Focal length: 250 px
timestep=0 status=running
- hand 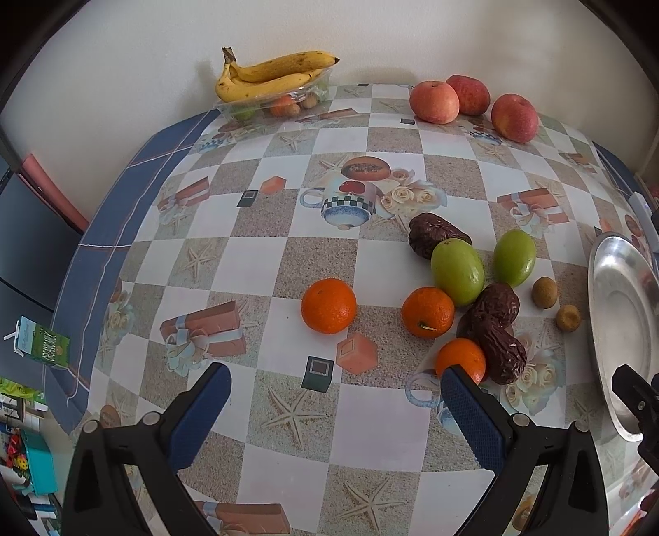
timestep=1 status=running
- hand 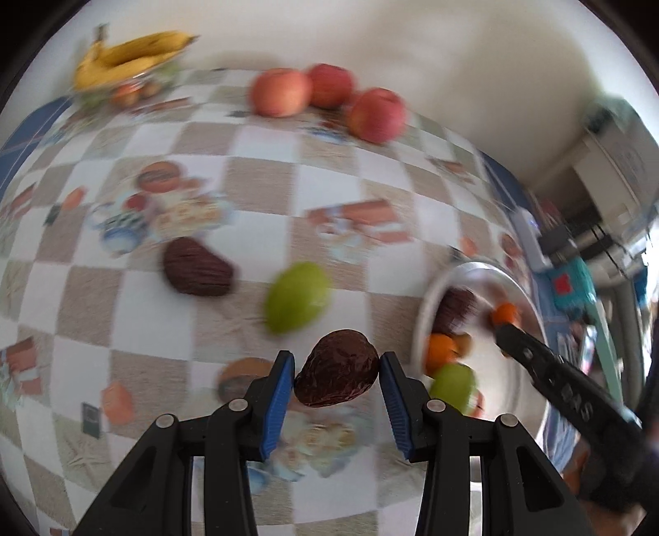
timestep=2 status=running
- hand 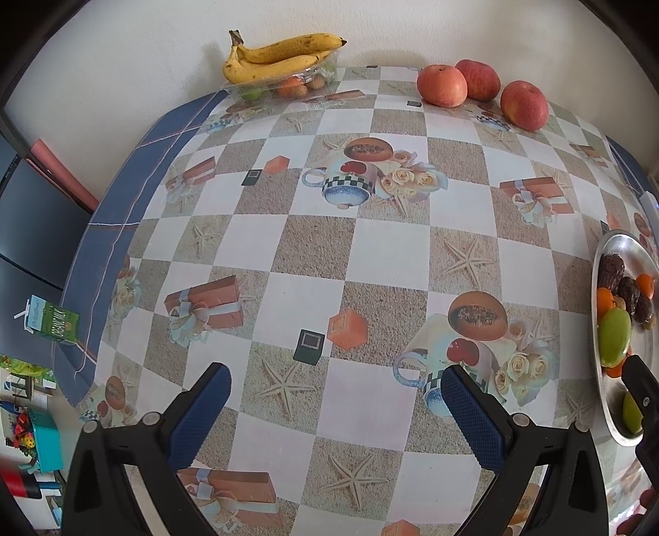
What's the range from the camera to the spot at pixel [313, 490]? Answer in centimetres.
Approx. 14.5cm.
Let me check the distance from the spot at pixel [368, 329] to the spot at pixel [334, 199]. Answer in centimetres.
Approx. 12.5cm.
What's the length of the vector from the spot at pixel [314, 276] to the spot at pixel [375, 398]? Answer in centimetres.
Approx. 10.6cm.
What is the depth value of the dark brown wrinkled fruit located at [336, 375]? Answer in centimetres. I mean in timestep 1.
Approx. 10.8cm.
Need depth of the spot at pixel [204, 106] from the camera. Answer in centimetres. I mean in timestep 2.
Approx. 38.6cm.
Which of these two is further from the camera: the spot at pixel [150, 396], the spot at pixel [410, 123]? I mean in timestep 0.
The spot at pixel [410, 123].
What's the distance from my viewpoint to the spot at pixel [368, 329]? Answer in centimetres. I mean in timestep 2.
Approx. 18.3cm.
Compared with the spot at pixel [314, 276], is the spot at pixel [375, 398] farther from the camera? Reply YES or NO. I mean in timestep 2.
NO.
